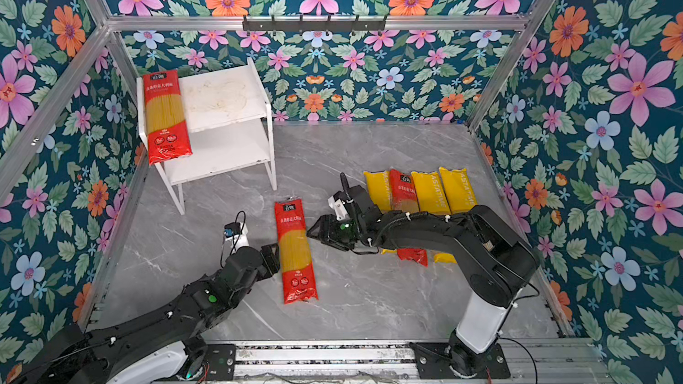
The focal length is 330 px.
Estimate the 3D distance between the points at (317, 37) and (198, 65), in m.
0.394
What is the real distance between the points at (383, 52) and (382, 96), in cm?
18.0
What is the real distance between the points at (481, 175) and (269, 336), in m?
0.816
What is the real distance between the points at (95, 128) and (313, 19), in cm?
69.1
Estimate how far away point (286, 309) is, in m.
0.832
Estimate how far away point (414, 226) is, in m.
0.622
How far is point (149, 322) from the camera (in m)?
0.529
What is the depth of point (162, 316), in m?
0.545
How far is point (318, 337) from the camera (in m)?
0.798
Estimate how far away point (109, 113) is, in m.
1.021
